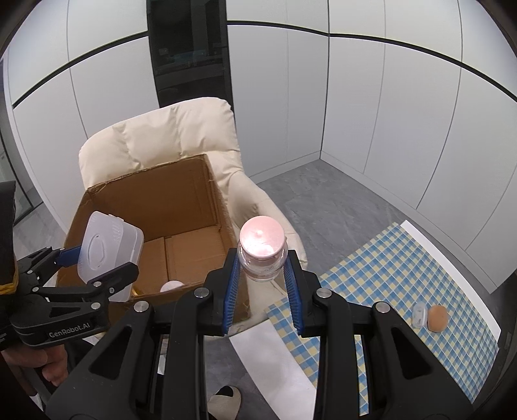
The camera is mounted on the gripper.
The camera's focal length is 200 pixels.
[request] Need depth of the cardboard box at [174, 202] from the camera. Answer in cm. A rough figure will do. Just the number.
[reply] 44
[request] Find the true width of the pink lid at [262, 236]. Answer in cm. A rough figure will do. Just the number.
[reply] 2
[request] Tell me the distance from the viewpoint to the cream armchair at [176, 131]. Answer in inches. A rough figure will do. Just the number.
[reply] 21
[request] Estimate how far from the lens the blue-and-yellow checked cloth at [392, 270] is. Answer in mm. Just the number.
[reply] 358
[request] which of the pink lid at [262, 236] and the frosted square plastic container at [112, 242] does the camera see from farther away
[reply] frosted square plastic container
